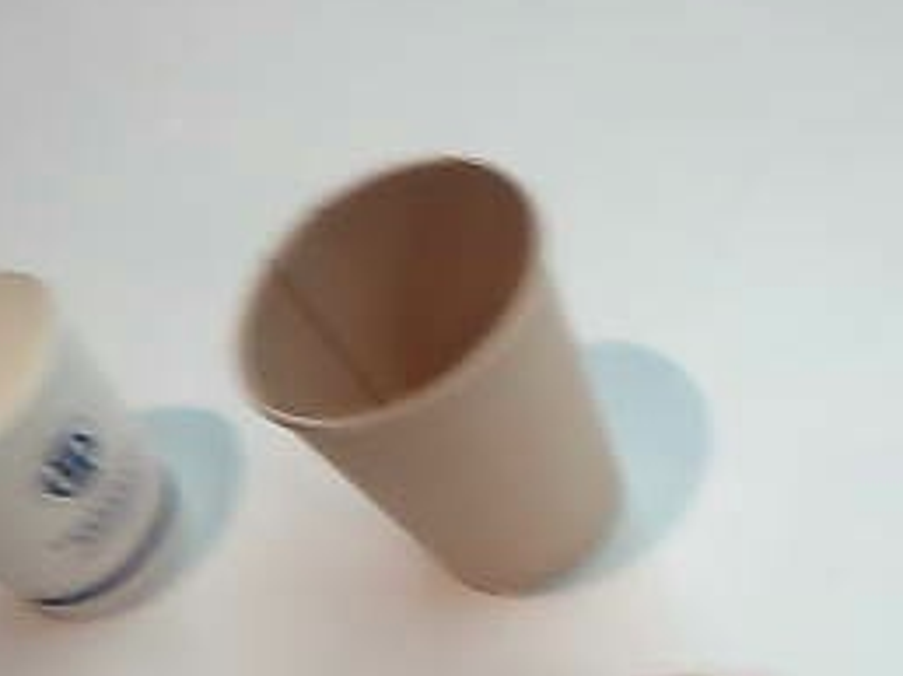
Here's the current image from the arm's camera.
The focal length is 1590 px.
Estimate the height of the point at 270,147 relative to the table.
It's 0.0 cm up.

